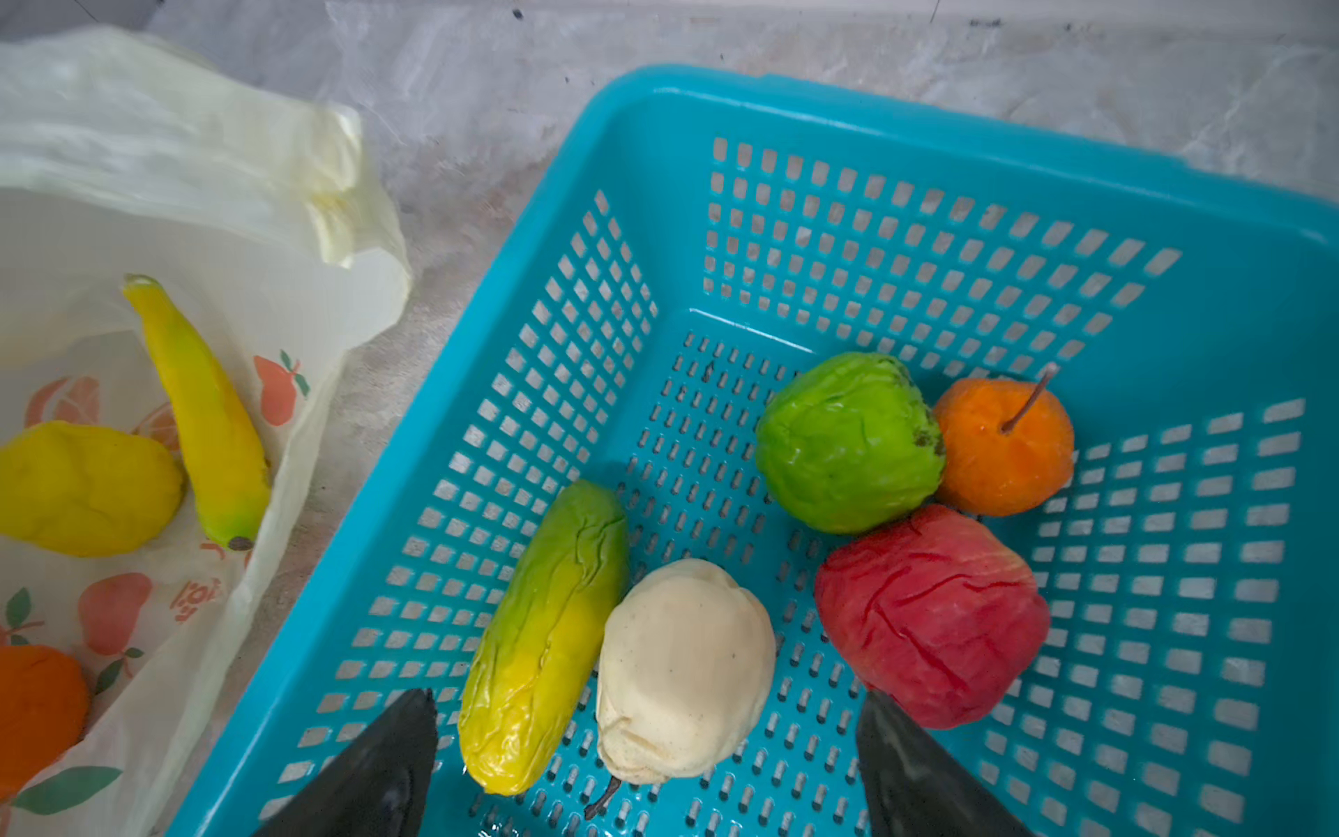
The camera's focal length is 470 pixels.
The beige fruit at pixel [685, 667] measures 6.3 cm across.
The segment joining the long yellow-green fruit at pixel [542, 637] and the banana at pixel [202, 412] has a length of 23.9 cm.
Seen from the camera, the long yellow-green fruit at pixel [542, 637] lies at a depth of 18.7 cm.
